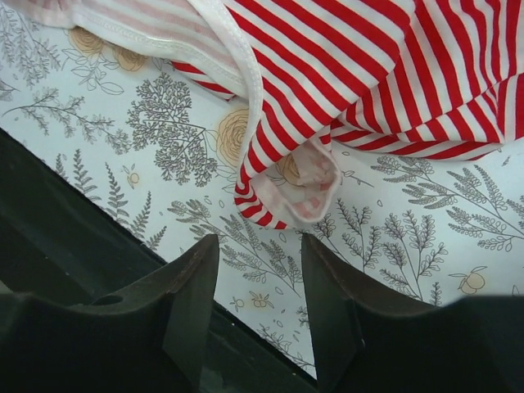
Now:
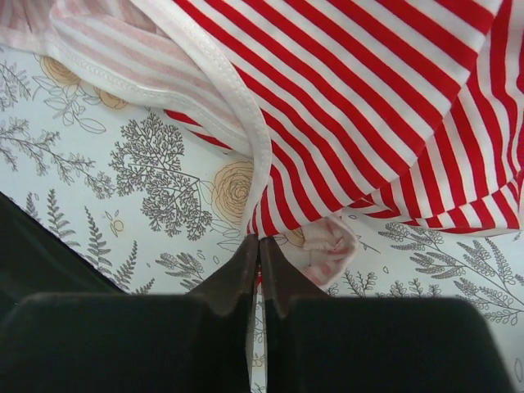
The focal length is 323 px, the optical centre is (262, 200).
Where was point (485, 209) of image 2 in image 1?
[461, 119]
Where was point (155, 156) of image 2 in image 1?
[166, 111]
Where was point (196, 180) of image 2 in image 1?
[203, 130]
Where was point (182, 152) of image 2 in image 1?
[189, 105]
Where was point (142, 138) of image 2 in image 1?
[154, 96]
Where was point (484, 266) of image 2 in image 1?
[475, 193]
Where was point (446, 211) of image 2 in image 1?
[424, 123]
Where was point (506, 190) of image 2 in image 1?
[481, 101]
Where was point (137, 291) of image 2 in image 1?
[151, 239]
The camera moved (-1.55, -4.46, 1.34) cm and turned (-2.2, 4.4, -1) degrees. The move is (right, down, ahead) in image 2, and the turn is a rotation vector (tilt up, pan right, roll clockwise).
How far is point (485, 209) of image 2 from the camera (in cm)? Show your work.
Same point in image 1: (461, 119)
Lens distortion: small
Without the rotation = (461, 119) rotated by (2.2, -4.4, 1) degrees = (431, 113)
Shift in y = 113 - 209 = -96 px
Pixels from centre = 113 - 200 = -87 px
Depth = (focal length * move down - pixels from centre * move ahead) / shift = (323 * (-4.46) - (-87) * 1.34) / (-96) = (-1440.58 - (-116.58)) / (-96) = -1324 / (-96) = 13.8 cm
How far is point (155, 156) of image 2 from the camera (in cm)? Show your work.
Same point in image 1: (166, 111)
Lens distortion: small
Without the rotation = (166, 111) rotated by (2.2, -4.4, 1) degrees = (139, 93)
Shift in y = 93 - 156 = -63 px
Pixels from centre = 93 - 200 = -107 px
Depth = (focal length * move down - pixels from centre * move ahead) / shift = (323 * (-4.46) - (-107) * 1.34) / (-63) = (-1440.58 - (-143.38)) / (-63) = -1297.2 / (-63) = 20.6 cm
